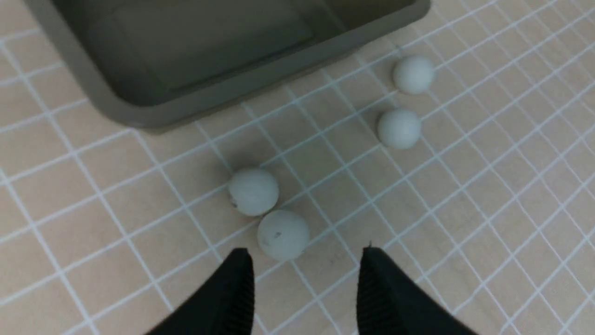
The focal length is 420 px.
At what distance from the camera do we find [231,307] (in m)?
0.087

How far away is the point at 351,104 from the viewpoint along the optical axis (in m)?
0.420

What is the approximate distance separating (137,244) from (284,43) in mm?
240

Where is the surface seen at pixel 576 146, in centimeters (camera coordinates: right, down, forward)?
(32.5, -3.1, 49.6)

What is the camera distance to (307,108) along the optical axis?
0.403 metres

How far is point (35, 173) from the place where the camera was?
12.15 inches

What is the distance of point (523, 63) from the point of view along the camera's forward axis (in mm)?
525

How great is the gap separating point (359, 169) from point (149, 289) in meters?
0.207

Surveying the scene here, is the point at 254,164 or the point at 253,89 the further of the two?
the point at 254,164

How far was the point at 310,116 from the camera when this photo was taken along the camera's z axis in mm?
400

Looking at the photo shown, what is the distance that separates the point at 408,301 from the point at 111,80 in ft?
1.102

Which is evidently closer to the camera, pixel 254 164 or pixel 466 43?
pixel 254 164

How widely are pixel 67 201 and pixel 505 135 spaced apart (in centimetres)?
43.2

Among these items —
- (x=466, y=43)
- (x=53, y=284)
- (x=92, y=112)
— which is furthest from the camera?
(x=466, y=43)

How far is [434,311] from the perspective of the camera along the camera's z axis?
8.2 centimetres

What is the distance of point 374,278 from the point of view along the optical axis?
0.328 feet

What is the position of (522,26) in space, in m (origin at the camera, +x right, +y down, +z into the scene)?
(0.293, -0.193, 0.556)

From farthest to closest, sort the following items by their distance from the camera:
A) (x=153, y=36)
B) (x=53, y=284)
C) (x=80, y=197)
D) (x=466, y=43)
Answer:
(x=466, y=43)
(x=153, y=36)
(x=80, y=197)
(x=53, y=284)

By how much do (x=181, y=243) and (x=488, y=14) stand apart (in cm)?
47.9

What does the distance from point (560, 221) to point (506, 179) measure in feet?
0.238

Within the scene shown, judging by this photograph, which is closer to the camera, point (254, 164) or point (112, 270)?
point (112, 270)

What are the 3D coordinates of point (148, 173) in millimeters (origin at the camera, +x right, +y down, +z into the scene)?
(-119, 0, 333)

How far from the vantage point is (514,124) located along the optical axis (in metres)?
0.477
